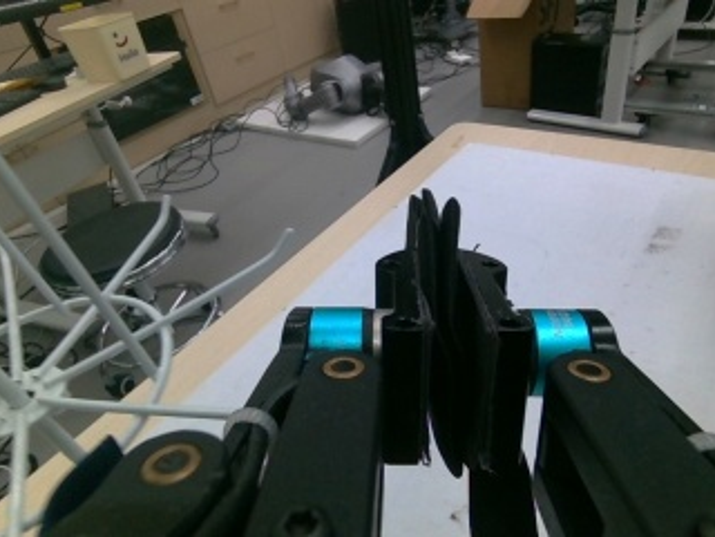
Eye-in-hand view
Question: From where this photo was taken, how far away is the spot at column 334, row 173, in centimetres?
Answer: 211 centimetres.

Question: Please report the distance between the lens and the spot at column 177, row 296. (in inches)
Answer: 58 inches.

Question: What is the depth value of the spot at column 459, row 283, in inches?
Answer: 4 inches.

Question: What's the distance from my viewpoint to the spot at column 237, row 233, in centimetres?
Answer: 185 centimetres.

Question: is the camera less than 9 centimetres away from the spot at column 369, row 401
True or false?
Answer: True.

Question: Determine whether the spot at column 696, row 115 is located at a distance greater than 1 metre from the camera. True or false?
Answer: True.

